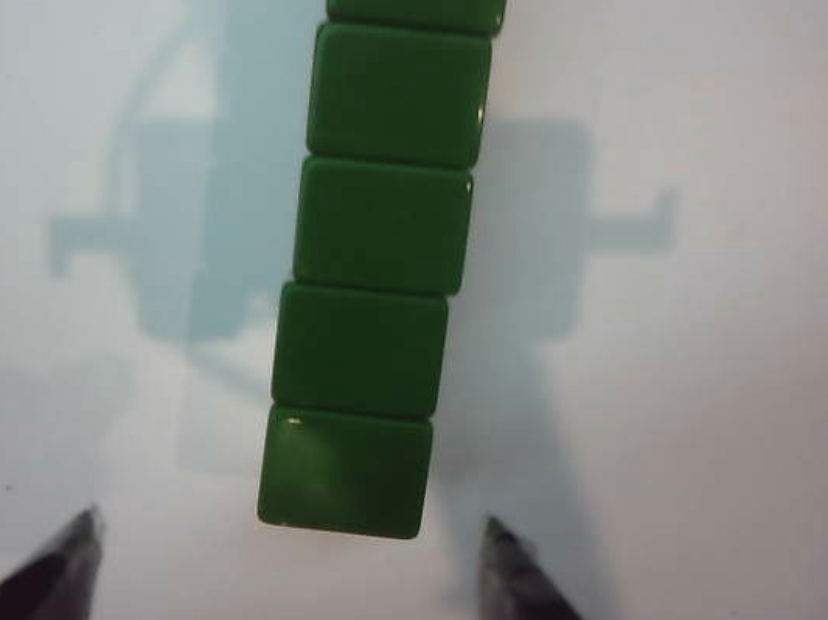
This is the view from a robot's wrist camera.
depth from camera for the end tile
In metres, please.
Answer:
~0.186 m
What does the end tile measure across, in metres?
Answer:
~0.043 m
